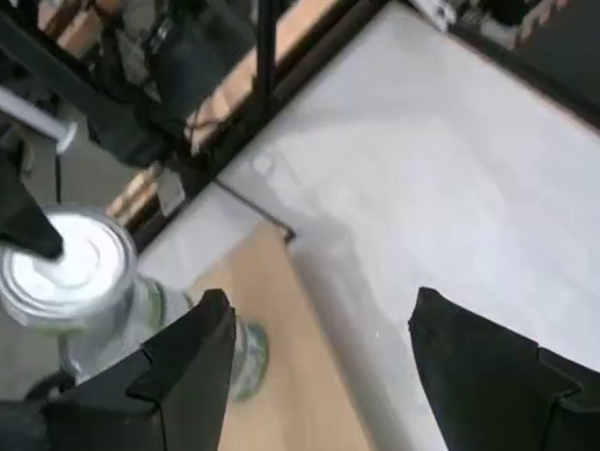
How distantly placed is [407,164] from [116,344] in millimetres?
339

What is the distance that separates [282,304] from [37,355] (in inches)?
115.62

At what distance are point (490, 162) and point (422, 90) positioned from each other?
0.137 metres

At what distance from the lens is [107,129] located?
546 millimetres

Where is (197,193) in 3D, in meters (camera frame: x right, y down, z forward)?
(-0.161, -0.050, 0.687)

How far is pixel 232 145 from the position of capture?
677 millimetres

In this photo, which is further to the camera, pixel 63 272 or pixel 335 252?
pixel 335 252

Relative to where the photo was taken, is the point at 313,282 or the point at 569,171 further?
the point at 313,282

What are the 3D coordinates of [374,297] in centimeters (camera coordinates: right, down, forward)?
(7.3, 7.1, 44.2)

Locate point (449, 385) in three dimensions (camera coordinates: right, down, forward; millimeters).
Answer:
(28, 31, 85)

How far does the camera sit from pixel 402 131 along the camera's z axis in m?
0.511

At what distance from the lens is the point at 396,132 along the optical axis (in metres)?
0.515

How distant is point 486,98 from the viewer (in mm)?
463

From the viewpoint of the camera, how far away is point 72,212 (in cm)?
30.7

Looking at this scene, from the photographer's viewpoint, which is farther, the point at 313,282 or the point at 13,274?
the point at 313,282

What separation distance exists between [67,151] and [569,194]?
13.683 ft

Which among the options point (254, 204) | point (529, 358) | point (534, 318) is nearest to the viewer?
point (529, 358)

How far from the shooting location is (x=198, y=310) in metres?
0.092

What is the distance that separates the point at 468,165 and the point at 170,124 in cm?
39.4

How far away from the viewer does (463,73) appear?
0.495 meters

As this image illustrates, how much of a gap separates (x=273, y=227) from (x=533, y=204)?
10.09 inches

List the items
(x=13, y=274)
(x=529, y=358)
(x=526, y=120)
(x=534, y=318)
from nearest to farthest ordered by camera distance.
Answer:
(x=529, y=358) → (x=13, y=274) → (x=534, y=318) → (x=526, y=120)

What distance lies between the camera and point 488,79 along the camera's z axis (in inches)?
18.59
